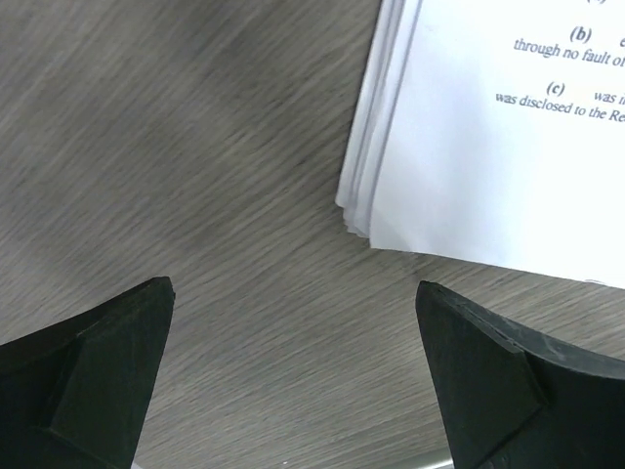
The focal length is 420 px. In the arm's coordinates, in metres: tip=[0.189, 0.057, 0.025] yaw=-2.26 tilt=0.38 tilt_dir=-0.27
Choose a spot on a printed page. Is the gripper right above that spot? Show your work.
Printed page: at (549, 166)
Spot straight below the gripper: (297, 266)
Gap right in the image ≈ 0.077 m
Gap up in the image ≈ 0.044 m
Image right, in the arm's axes = (cos(yaw), sin(yaw)) = (cos(-2.26), sin(-2.26)) = (-0.636, -0.772)
Image up, in the arm's axes = (-sin(yaw), cos(yaw)) = (0.772, -0.636)
Move = gap right × image right + gap up × image up = 0.077 × (-0.636, -0.772) + 0.044 × (0.772, -0.636) = (-0.015, -0.087) m
New position = tip + move = (0.189, 0.057) + (-0.015, -0.087) = (0.174, -0.030) m
Distance to move = √((-0.015)² + (-0.087)²) = 0.088 m
Lined up (within 0.02 m)? 0.088 ≥ 0.02, so no
